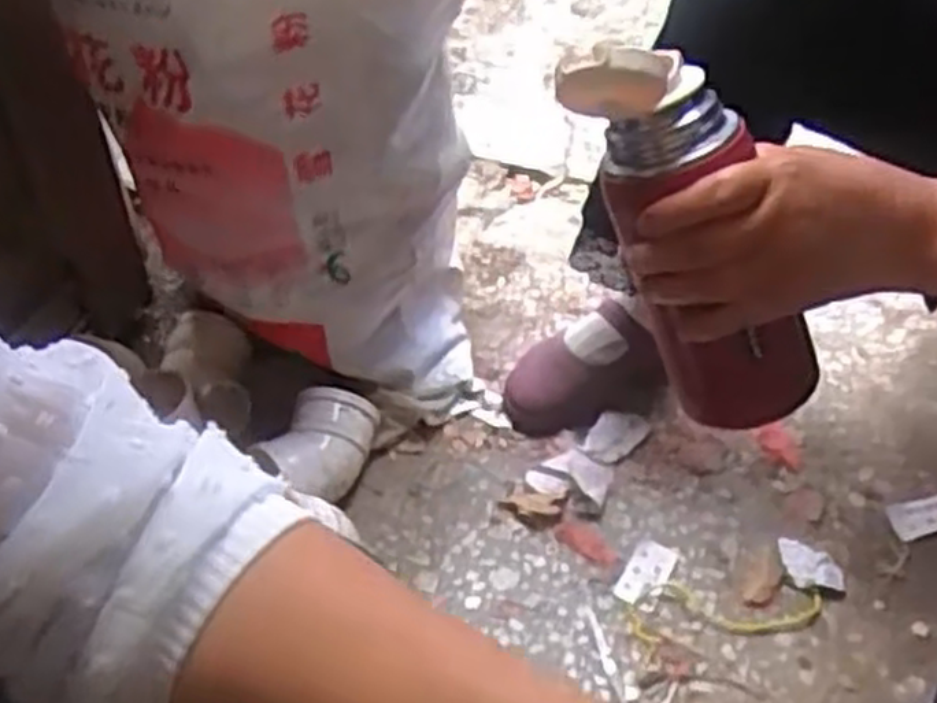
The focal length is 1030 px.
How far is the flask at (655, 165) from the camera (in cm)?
52.2
